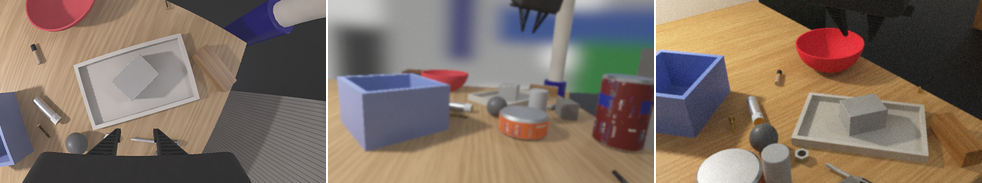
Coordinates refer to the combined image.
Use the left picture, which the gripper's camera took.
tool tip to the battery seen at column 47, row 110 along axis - 151 mm.
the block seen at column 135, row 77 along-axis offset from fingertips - 145 mm.
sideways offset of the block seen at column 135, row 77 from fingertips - 3 mm left.
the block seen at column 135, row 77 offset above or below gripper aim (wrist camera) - 4 mm up.
